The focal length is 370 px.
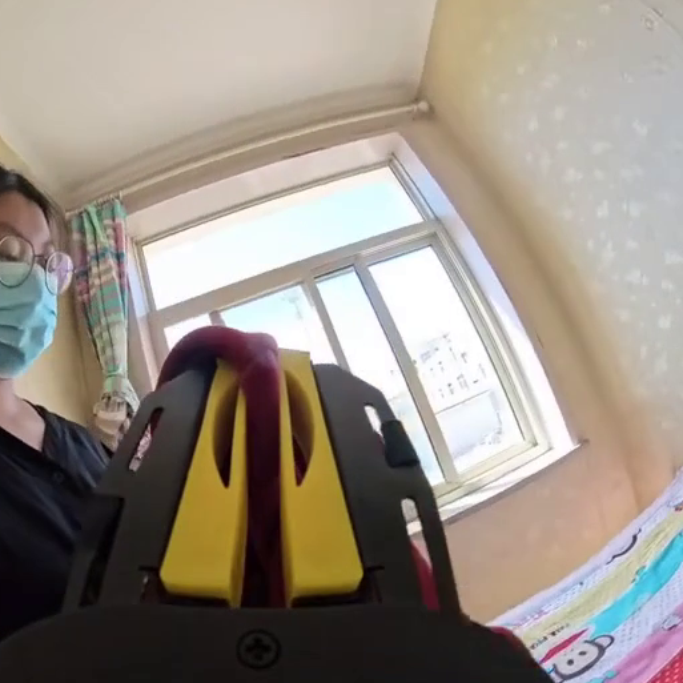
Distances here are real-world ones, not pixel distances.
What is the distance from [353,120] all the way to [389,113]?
0.297 m

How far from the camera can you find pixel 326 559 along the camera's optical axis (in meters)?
0.061

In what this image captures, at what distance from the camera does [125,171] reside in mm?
2099

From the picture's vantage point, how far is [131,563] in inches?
2.06

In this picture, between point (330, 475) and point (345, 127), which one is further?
point (345, 127)

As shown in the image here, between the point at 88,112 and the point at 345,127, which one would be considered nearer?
the point at 88,112

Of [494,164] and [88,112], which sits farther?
[494,164]

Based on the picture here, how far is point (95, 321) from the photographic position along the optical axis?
1.687m

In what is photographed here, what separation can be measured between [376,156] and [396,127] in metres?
0.284

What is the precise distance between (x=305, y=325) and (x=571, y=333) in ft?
5.416

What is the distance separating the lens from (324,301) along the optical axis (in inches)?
94.45

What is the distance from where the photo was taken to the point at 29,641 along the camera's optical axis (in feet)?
0.100

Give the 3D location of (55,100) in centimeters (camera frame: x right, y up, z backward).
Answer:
(-153.6, 144.7, -144.4)

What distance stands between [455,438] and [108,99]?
2881mm

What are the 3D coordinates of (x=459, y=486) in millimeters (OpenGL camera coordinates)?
(687, -784, -1964)

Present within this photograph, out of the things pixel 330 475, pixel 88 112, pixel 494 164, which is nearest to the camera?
pixel 330 475

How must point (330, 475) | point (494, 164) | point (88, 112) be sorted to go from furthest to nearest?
point (494, 164), point (88, 112), point (330, 475)

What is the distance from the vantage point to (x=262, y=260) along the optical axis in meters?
2.467

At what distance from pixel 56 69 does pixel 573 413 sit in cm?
342.8

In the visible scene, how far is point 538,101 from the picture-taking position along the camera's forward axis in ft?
5.515

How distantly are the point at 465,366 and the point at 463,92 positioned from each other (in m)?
1.815

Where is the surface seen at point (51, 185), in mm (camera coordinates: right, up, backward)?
(-1891, 1113, -1873)

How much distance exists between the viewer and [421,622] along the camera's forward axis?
48 millimetres
